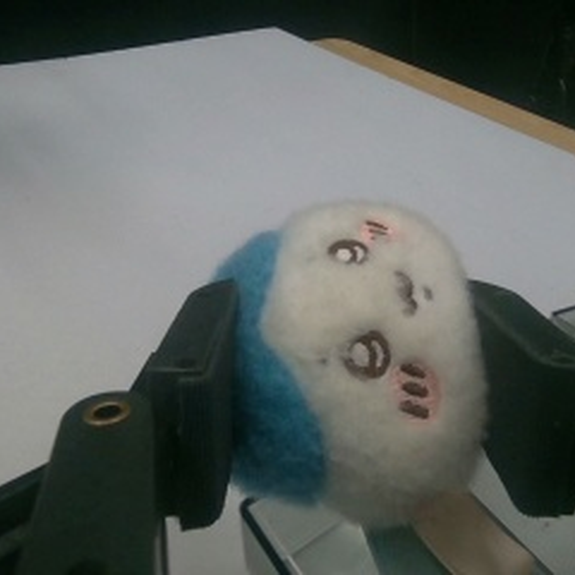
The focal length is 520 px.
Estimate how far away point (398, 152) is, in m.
0.38
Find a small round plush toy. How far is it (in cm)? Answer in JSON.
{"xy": [360, 386], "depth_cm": 7.1}
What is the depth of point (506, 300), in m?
0.09
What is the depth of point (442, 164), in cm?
36.6
